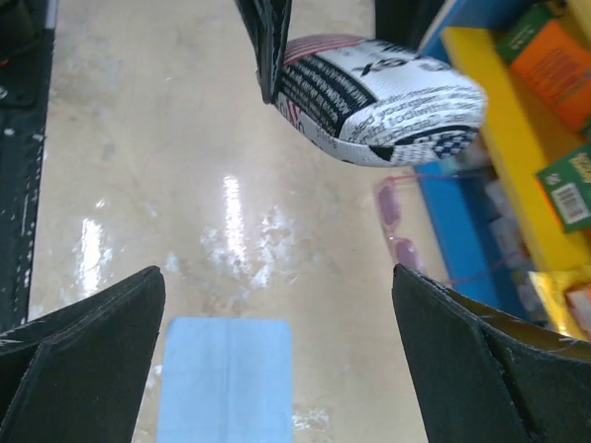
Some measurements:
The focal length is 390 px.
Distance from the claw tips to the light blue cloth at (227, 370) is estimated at 29.1 cm.
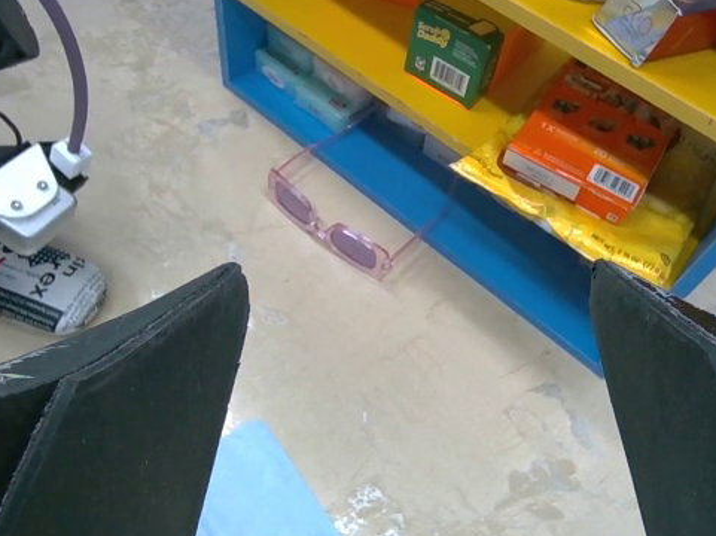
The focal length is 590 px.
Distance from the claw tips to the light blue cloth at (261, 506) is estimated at 34.2 cm.
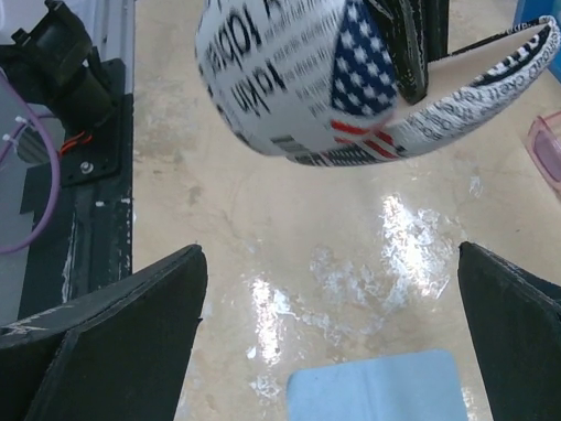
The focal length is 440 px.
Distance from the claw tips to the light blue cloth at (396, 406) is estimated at 23.0 cm.
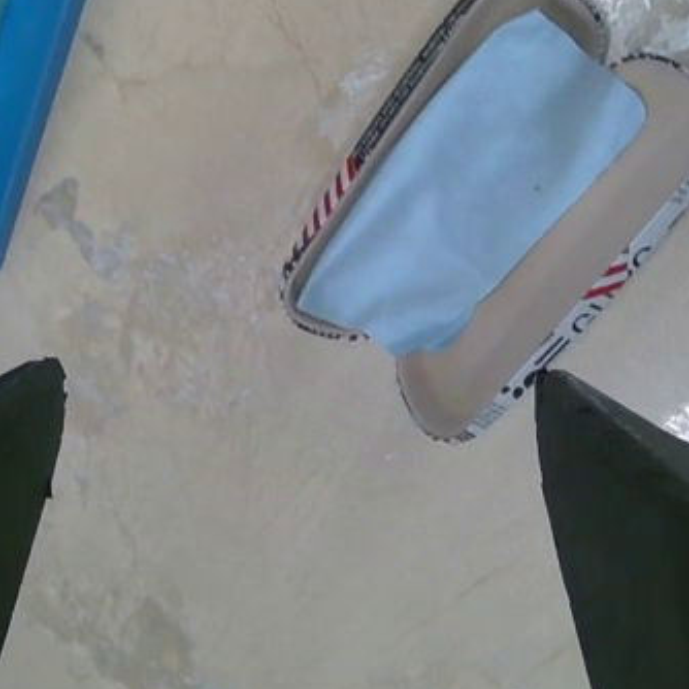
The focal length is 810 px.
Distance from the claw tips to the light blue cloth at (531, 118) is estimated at 16.9 cm.
